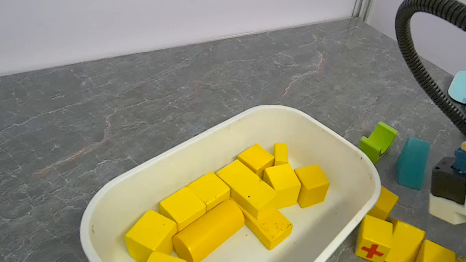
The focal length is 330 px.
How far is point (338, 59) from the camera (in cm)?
63.9
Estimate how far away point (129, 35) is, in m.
0.54
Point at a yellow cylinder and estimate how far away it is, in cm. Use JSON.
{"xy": [217, 226], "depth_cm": 30.1}
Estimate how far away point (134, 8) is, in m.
0.53
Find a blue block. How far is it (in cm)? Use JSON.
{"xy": [412, 164], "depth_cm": 41.6}
